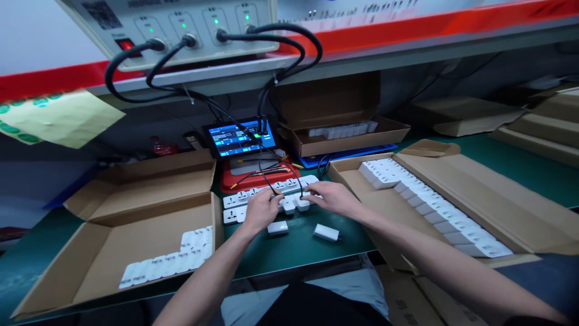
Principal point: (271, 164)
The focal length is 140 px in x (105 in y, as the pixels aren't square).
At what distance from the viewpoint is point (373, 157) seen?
0.550 m

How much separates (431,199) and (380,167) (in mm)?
177

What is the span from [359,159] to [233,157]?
0.542 metres

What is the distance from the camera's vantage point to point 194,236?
417 mm

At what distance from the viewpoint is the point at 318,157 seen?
662 mm

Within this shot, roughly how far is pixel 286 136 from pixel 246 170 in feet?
1.127

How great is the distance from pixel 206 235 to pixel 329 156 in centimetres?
58.1

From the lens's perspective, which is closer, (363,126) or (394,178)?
(394,178)

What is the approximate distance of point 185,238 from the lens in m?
0.416

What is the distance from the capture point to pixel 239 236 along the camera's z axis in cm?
31.5

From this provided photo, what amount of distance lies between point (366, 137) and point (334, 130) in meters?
0.170

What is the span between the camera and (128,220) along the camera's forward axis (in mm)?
526

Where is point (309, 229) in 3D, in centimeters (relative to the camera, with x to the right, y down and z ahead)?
(11.9, 26.9, 44.6)

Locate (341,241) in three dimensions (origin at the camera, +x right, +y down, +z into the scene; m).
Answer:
(0.203, 0.296, 0.418)

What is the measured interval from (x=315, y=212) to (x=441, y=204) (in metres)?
0.351

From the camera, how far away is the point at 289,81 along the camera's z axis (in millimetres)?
324

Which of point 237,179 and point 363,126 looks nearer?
point 237,179

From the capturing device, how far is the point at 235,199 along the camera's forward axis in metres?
0.523

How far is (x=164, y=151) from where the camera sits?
2.190ft

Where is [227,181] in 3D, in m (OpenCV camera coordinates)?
(-0.182, 0.095, 0.598)
